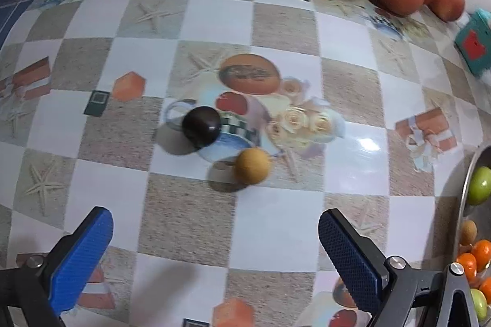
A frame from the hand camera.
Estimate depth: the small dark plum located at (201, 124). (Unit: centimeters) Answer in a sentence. The camera is separated from the small dark plum located at (201, 124) by 16.9 cm.
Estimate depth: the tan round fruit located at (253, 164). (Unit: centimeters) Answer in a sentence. The camera is separated from the tan round fruit located at (253, 164) by 16.0 cm.
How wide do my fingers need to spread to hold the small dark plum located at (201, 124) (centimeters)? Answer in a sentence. The physical width of the small dark plum located at (201, 124) comes out to 2.8 cm.
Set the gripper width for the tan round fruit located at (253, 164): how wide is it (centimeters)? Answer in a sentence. The width of the tan round fruit located at (253, 164) is 2.4 cm.
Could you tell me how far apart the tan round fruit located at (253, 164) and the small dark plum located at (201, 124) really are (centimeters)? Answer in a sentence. Going straight from the tan round fruit located at (253, 164) to the small dark plum located at (201, 124) covers 4.4 cm.
